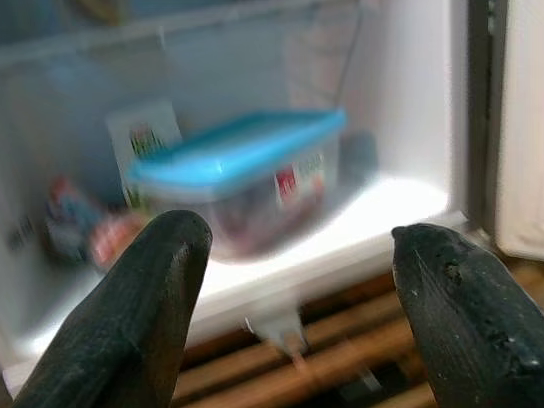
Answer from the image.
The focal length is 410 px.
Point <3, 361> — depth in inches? It's 10.1 inches away.
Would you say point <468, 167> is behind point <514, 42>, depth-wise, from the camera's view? Yes
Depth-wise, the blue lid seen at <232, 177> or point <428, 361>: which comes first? It looks like point <428, 361> is nearer.
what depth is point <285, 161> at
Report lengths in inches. 12.3 inches or so.
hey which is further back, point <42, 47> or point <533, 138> It would be point <42, 47>.
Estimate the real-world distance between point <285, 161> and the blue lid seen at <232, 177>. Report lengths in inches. Roughly 2.1 inches in a straight line.
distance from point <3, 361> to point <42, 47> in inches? It comes to 8.9 inches.
